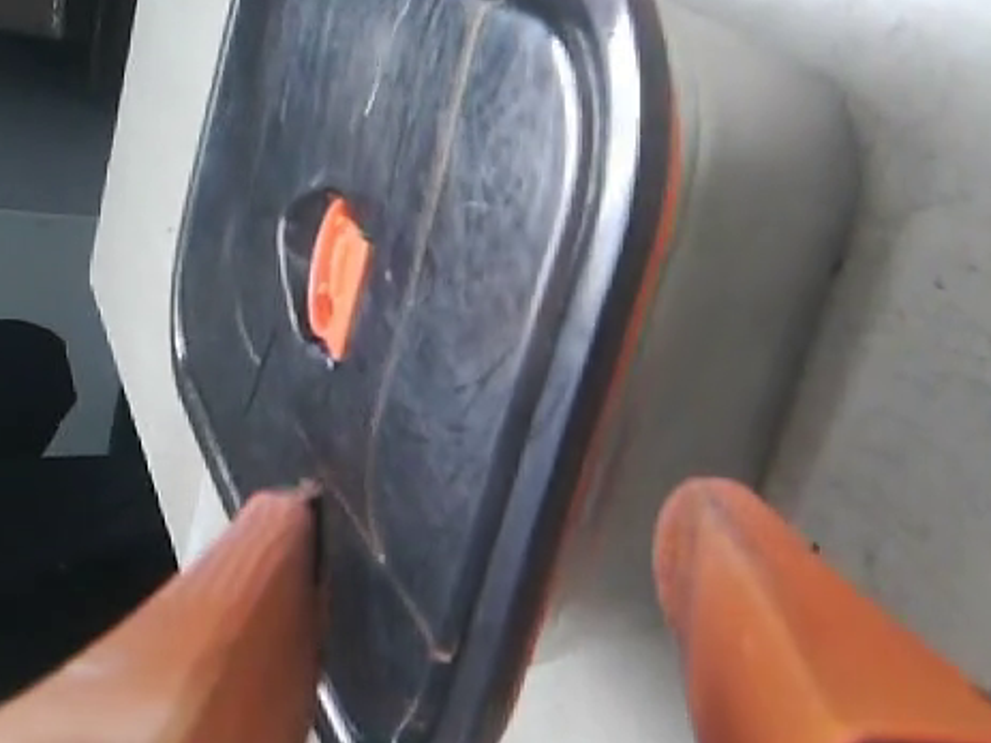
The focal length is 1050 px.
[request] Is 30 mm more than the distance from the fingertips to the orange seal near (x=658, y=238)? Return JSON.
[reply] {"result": false}
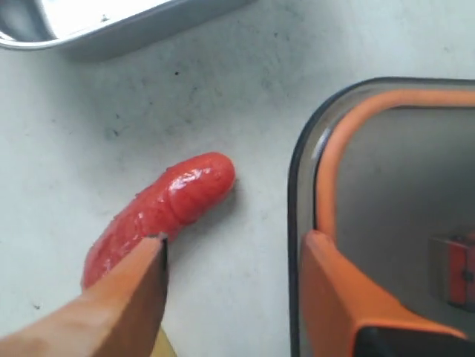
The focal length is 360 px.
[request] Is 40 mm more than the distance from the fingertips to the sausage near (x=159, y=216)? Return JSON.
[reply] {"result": false}
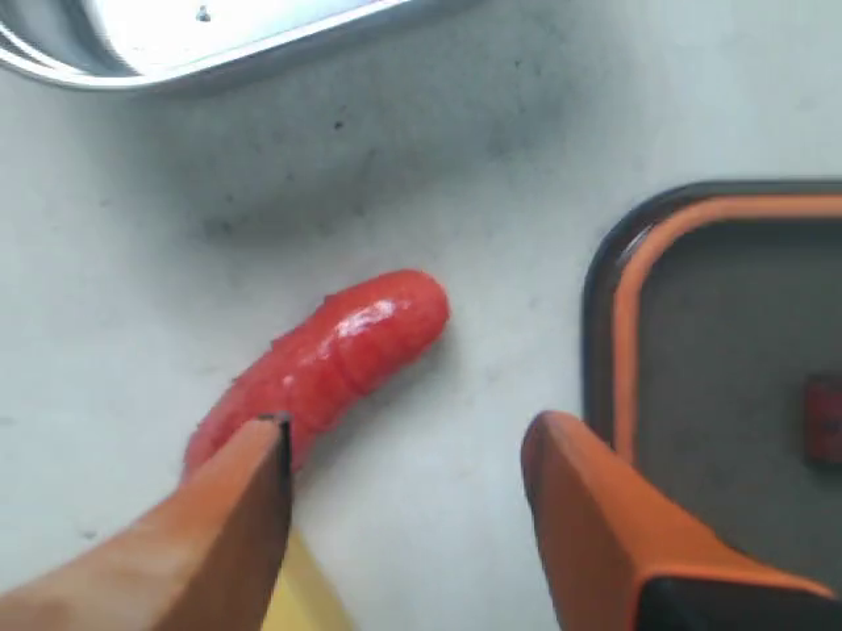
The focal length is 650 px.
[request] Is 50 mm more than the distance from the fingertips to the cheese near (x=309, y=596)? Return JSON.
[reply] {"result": false}
